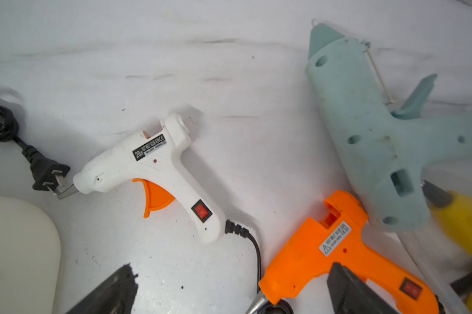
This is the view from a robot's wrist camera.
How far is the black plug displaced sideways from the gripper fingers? left: 16.8 centimetres
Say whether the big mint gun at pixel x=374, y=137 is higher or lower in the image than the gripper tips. higher
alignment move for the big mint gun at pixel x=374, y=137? right: 9.8 centimetres, then up: 3.8 centimetres
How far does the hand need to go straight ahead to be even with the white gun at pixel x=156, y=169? 8.3 centimetres
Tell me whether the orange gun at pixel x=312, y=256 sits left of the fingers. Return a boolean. false
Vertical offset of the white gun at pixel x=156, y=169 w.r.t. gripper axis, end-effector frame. up: 0.9 centimetres
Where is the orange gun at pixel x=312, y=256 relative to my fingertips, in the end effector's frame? right: 5.8 centimetres, then down: 4.3 centimetres, then forward: 4.7 centimetres
